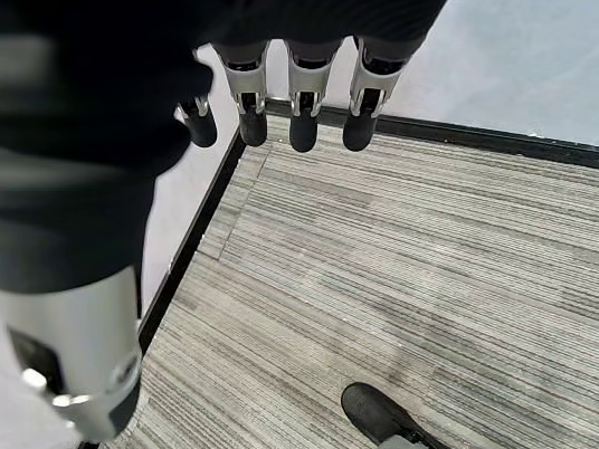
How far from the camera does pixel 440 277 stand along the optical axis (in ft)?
1.95

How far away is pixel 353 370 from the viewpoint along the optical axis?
1.964 ft

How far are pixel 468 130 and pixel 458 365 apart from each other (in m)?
0.38

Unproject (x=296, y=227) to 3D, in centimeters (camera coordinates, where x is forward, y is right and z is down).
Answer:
(74.0, -0.7, 0.6)

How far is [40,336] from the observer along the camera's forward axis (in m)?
0.06

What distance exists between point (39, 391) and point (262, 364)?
63.4 centimetres

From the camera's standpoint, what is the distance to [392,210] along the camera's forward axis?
666mm

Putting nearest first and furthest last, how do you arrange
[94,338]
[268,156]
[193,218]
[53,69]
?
1. [53,69]
2. [94,338]
3. [193,218]
4. [268,156]

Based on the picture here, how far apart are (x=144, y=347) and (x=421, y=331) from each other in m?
0.54

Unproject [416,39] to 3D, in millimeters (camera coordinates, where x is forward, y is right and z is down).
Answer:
(93, 30, -47)

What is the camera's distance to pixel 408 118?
665 mm

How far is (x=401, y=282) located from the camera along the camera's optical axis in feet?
2.02

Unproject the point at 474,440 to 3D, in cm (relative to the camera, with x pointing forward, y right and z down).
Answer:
(51.0, 24.2, 30.1)

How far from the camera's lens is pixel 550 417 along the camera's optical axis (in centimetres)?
49.0

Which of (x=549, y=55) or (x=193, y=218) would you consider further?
(x=193, y=218)

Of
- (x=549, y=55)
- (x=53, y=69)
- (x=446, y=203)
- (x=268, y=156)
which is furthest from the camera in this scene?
(x=268, y=156)

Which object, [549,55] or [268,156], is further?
[268,156]

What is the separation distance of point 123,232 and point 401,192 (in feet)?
2.12

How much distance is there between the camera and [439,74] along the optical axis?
54.2 centimetres

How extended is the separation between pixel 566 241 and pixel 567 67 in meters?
0.25

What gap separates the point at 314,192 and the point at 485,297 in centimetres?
36.2

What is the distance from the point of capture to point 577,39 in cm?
40.6
